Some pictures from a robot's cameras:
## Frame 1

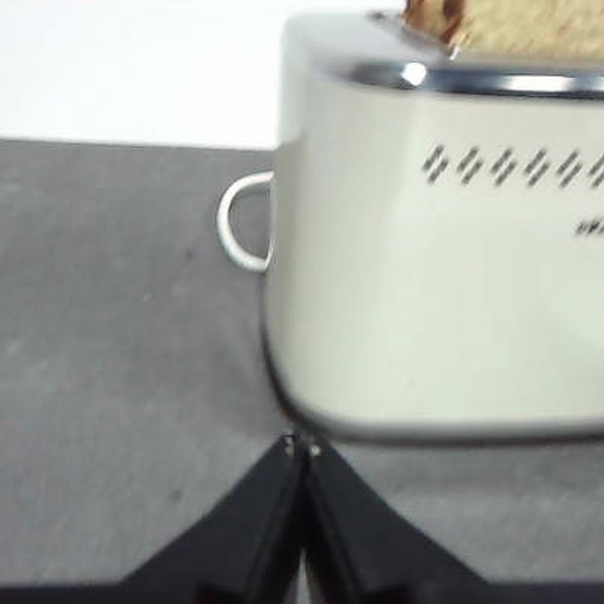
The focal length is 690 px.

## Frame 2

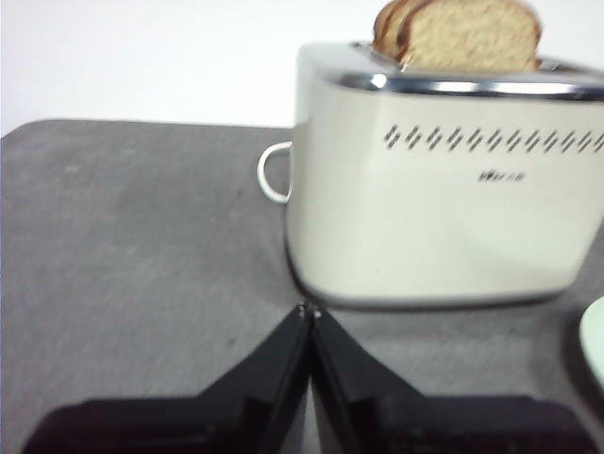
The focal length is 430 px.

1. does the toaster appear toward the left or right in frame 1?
right
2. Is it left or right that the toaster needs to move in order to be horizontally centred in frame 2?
left
